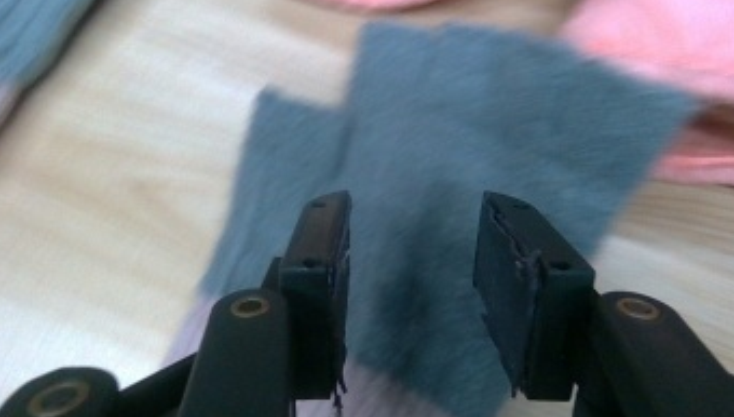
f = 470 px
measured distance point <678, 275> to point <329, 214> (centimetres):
11.8
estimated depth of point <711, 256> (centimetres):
14.4
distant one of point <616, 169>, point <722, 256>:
point <722, 256>
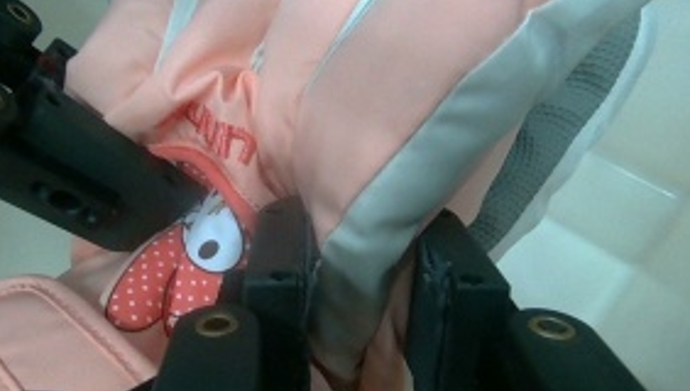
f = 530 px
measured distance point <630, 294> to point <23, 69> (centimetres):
24.3
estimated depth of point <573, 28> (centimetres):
7.5
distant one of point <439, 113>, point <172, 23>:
point <172, 23>
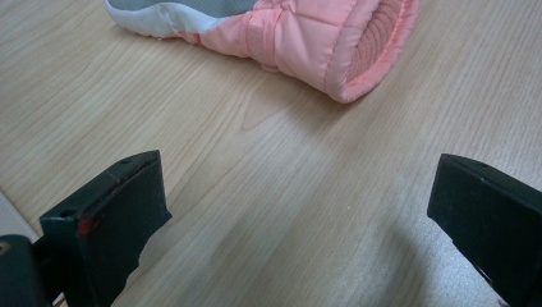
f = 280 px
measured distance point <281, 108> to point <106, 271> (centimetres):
10.7
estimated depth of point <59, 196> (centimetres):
14.0
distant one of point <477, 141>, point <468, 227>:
point <477, 141>
